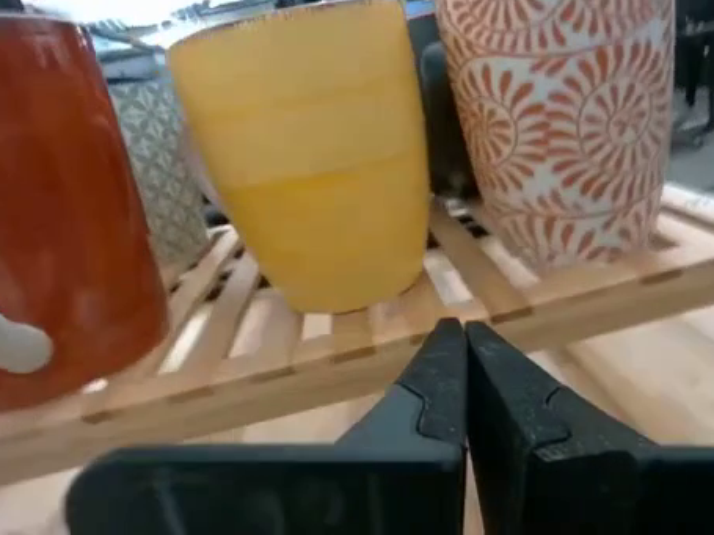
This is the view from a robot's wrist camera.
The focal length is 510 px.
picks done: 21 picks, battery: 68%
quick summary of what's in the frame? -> Several colourful mugs or cups stand on a slatted wooden rack, with a black gripper in the foreground.
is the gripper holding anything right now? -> No, the black jaws are closed together with nothing visible between them.
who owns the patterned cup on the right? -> Can't tell from the photo.
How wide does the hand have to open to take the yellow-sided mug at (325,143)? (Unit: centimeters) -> 7.9 cm
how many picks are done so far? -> 21 picks are done so far.
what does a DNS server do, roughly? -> Turns domain names into IP addresses.
